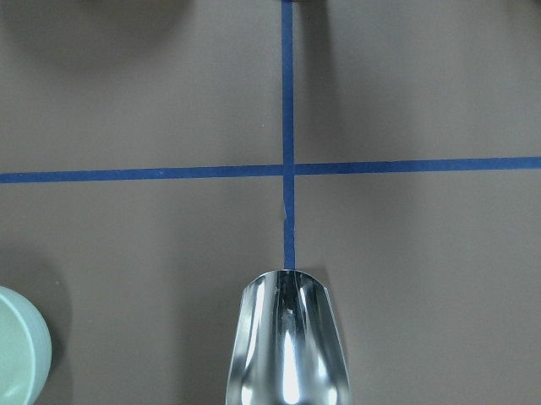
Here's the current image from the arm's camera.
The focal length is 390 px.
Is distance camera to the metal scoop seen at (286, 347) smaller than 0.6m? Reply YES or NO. YES
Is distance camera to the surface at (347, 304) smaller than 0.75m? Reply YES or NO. YES
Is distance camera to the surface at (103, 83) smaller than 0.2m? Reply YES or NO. NO
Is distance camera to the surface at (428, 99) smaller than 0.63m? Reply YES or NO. YES
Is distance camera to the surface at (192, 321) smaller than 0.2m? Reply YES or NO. NO
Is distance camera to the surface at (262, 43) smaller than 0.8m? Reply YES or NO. YES
